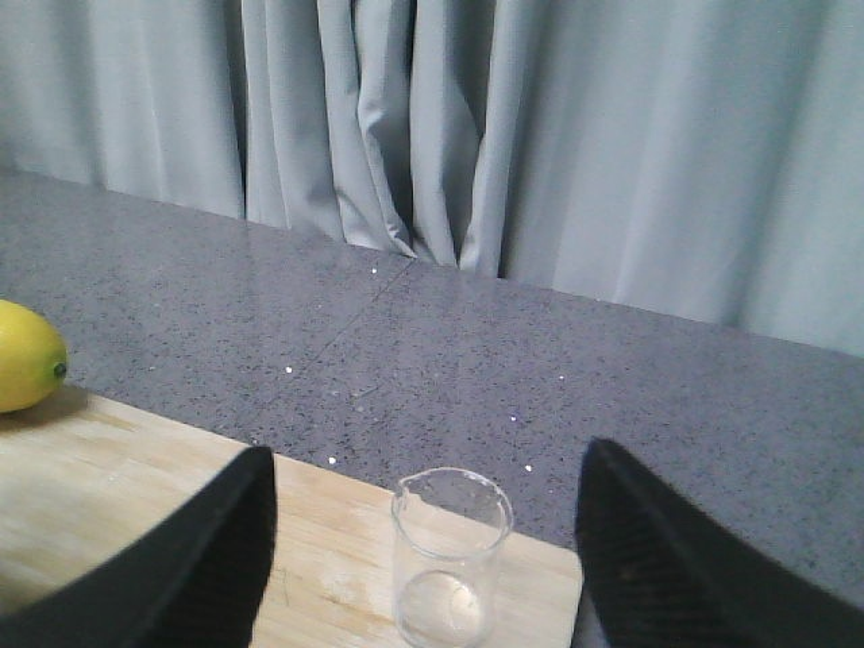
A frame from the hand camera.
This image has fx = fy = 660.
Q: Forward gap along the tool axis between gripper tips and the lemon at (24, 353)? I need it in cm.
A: 23.1 centimeters.
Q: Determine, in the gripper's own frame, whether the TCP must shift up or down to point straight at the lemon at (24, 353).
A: Down.
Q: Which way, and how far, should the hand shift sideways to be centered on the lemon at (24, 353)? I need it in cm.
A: Left 21.8 centimeters.
